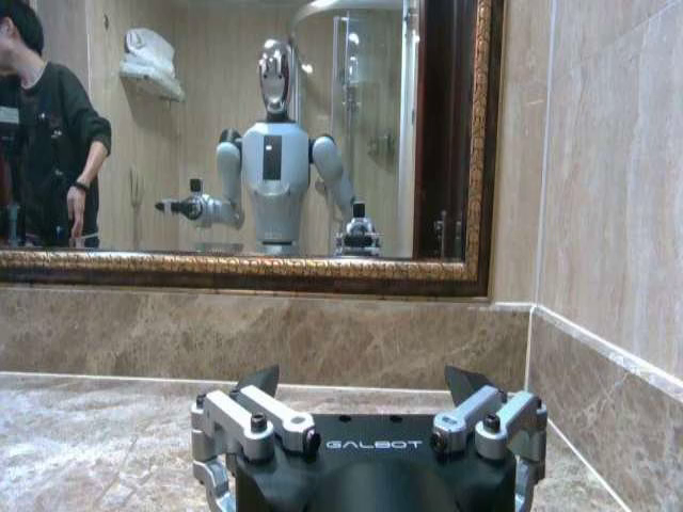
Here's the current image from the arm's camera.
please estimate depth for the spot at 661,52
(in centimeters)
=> Around 34.9 centimeters
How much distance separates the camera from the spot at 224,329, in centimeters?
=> Around 63.3 centimeters
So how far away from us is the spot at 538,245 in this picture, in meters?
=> Around 0.593 meters
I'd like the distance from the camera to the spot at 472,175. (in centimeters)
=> Around 59.0 centimeters
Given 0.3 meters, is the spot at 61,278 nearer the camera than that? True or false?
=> False
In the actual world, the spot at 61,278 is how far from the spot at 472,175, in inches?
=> Around 29.7 inches
